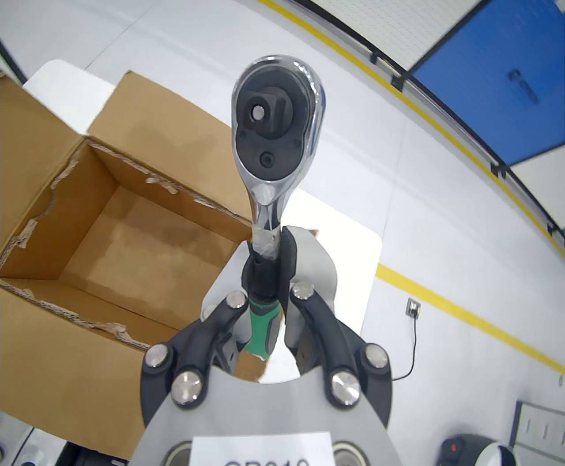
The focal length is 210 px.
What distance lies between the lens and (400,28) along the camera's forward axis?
59.46 inches

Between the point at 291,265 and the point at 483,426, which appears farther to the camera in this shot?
the point at 483,426

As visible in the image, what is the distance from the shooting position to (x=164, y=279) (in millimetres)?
424

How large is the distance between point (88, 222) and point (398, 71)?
2.419 m

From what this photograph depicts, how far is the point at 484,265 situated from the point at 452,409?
3.815 ft

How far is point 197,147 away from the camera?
0.333 m

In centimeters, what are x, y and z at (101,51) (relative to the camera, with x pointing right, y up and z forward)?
(-94.8, 95.5, 105.1)

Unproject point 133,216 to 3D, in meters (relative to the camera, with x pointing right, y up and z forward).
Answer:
(-0.292, 0.022, 0.429)

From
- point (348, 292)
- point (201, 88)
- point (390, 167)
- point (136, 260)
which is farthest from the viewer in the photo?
point (390, 167)

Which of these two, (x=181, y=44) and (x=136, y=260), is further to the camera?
(x=181, y=44)

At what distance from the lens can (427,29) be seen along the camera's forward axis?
56.73 inches

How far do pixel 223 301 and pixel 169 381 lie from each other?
0.100 ft

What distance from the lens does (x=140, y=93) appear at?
31.5cm

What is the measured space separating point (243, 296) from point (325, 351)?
0.121ft

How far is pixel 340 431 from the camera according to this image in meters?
0.051

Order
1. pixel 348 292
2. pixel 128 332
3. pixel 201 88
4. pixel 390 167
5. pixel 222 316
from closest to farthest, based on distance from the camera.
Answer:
pixel 222 316 < pixel 128 332 < pixel 348 292 < pixel 201 88 < pixel 390 167

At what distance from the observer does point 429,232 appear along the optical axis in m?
1.585

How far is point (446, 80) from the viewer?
165.5 cm

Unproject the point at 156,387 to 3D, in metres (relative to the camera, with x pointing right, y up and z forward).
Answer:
(-0.036, -0.047, 0.061)

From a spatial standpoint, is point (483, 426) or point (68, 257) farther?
point (483, 426)

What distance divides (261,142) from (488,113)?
8.700 ft

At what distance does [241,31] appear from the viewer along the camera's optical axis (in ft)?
4.623

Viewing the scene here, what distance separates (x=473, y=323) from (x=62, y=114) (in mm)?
2467
